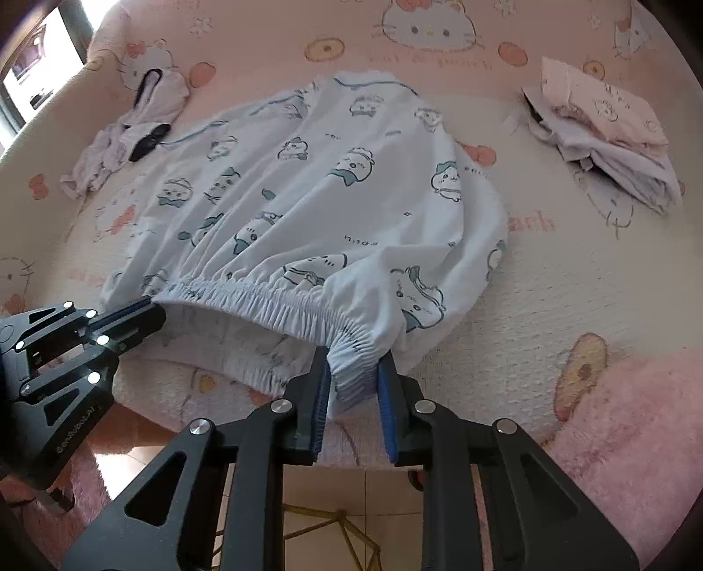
Q1. Range to point (360, 435) in cm? Answer in JSON.
A1. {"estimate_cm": 15.3}

Q2. Range to point (465, 440) in cm? Answer in JSON.
A2. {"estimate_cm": 6.1}

Q3. Range to point (396, 173) in cm? Answer in JSON.
A3. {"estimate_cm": 20.1}

